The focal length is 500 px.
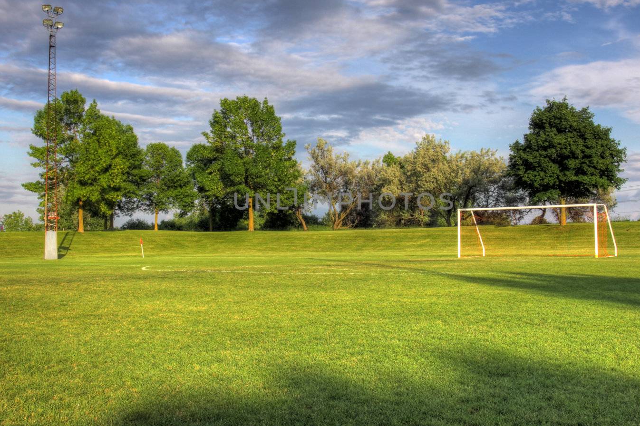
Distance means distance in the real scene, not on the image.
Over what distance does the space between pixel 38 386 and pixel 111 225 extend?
199 ft

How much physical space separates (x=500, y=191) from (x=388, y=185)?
13366 mm

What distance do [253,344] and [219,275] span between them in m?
9.50

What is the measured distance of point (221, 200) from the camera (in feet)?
206

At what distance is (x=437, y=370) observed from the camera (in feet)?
15.0

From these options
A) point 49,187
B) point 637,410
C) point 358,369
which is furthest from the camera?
point 49,187

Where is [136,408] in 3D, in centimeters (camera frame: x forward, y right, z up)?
(383, -136, -144)

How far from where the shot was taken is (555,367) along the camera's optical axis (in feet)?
15.1

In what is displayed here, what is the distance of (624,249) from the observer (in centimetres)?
3109

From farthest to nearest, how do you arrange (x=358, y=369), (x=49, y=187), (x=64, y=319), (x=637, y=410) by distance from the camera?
(x=49, y=187)
(x=64, y=319)
(x=358, y=369)
(x=637, y=410)

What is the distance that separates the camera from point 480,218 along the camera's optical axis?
47006mm

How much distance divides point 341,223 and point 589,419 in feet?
207

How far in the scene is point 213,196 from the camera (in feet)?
190

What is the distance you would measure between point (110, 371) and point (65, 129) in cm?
5117

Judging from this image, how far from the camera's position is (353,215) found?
6653cm

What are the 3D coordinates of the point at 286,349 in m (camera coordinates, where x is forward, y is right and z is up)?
(5.47, -0.36, -1.46)

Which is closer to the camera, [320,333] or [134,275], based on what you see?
[320,333]

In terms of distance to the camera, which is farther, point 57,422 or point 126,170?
point 126,170

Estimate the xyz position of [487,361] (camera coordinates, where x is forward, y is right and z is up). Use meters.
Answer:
(4.82, 1.61, -1.43)

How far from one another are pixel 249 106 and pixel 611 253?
126ft

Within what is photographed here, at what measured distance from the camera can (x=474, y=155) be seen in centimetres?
5849

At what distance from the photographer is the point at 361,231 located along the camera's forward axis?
48410 mm

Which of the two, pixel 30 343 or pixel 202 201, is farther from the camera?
pixel 202 201
